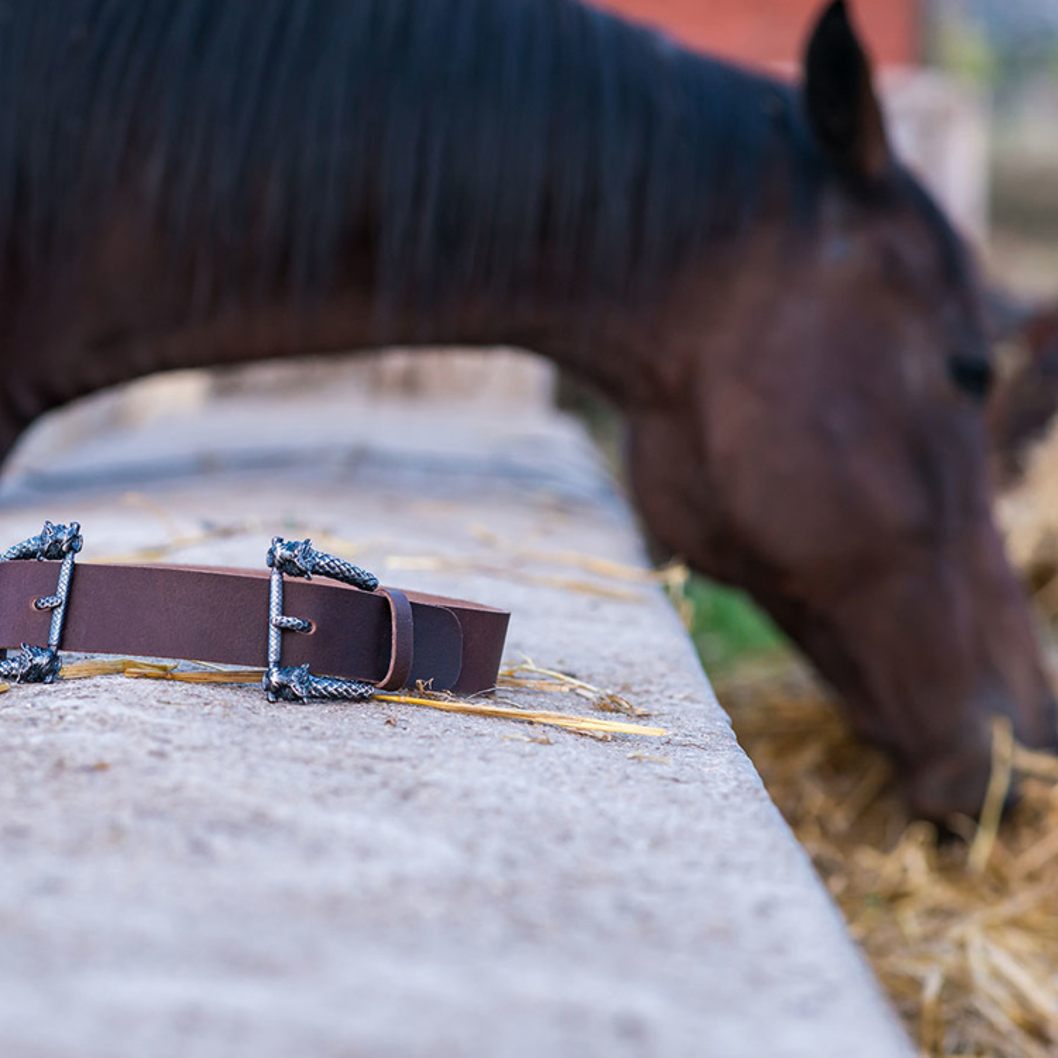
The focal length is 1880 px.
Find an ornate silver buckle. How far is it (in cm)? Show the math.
Position in the image: (282, 622)
Edge pixels: (303, 540), (308, 700)
Size in pixels = sqrt((308 - 303)^2 + (700 - 540)^2) = 160 px
Real size: about 6.4 cm
Distance from the camera = focal length * real size / size in pixels = 1880 * 6.4 / 160 = 75.2 cm
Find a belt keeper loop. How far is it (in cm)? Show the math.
Position in the image: (398, 641)
Edge pixels: (397, 690), (401, 591)
Size in pixels = sqrt((401 - 397)^2 + (690 - 591)^2) = 99 px
Real size: about 4.0 cm
Distance from the camera = focal length * real size / size in pixels = 1880 * 4.0 / 99 = 76.0 cm
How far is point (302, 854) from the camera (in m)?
0.588
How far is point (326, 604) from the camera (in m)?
0.756
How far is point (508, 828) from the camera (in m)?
0.619
